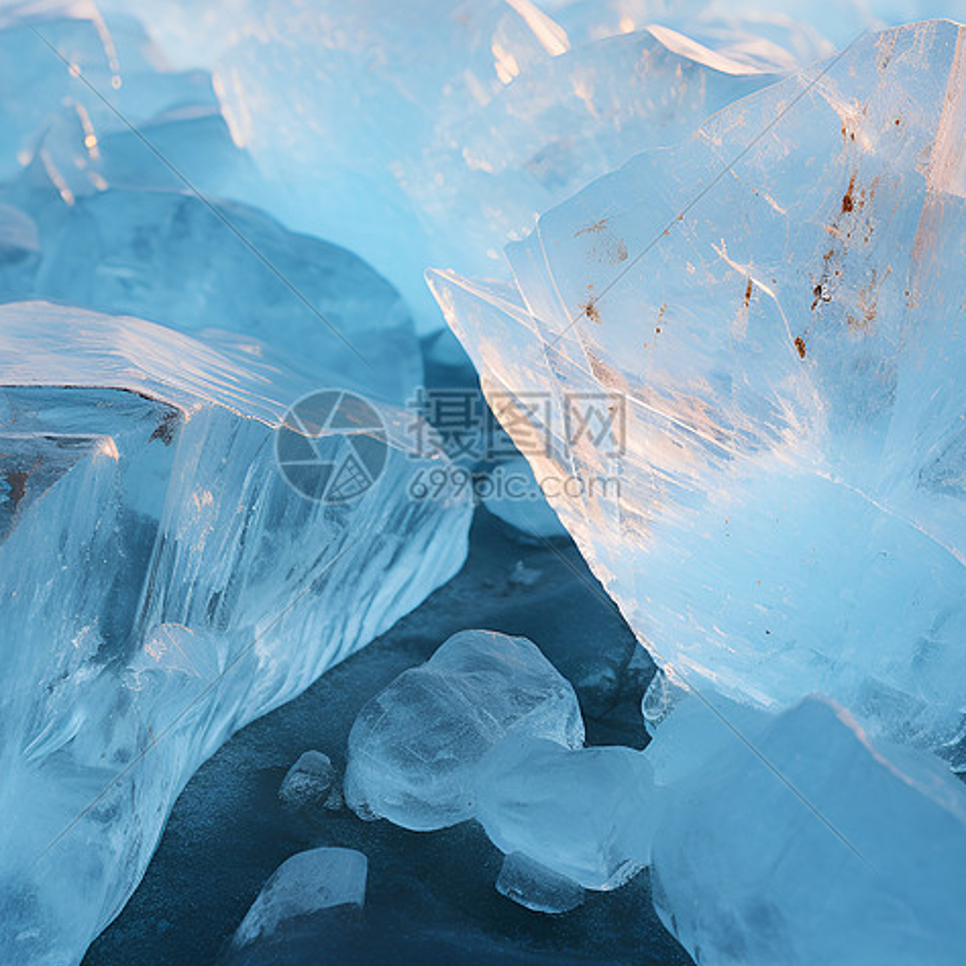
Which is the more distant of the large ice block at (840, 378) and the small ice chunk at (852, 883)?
The large ice block is farther.
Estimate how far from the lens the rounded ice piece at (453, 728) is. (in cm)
91.3 cm.
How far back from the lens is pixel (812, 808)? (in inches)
Looks like 28.4 in.
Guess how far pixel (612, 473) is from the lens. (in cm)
The depth is 96.4 cm.
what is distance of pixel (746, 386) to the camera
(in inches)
That's 36.9 in.
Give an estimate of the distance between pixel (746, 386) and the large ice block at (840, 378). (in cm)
Around 7.7 cm.
